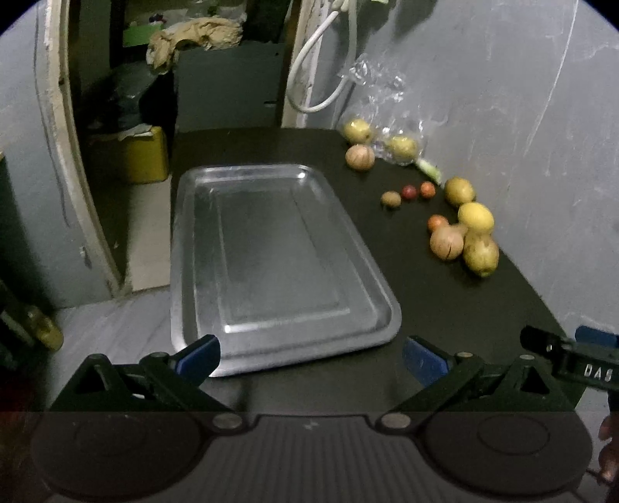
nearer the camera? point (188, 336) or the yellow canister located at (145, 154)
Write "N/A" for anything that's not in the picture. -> point (188, 336)
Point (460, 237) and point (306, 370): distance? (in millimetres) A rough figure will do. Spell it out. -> two hundred sixty-four millimetres
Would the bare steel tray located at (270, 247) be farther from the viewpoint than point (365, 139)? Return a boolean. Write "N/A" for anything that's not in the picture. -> false
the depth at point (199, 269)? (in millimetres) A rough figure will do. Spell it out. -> two hundred seventy-seven millimetres
